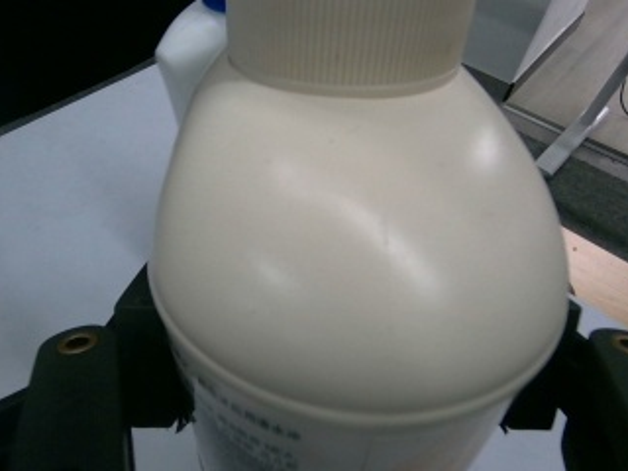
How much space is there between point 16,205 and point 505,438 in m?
0.469

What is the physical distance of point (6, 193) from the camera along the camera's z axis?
1.336 ft

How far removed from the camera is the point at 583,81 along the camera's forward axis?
1.776m

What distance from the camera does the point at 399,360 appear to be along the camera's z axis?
0.050 meters

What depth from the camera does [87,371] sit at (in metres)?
0.061

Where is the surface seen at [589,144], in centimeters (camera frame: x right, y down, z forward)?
(95.3, -31.7, 153.5)

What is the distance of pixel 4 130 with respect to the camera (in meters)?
1.284

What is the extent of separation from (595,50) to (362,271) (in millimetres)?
2380

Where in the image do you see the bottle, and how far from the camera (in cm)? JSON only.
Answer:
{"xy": [350, 265], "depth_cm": 5.1}

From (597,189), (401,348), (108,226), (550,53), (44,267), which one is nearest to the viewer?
(401,348)

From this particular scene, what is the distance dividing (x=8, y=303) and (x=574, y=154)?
165.2 cm

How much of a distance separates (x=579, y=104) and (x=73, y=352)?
6.516 ft

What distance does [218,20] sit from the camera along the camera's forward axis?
0.229 metres

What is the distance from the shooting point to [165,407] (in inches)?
3.03

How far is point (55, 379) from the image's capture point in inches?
2.32

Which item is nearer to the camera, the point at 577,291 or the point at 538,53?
the point at 577,291

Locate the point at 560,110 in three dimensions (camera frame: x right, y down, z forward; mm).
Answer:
(915, -465, 1645)

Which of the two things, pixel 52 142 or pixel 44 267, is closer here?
pixel 44 267
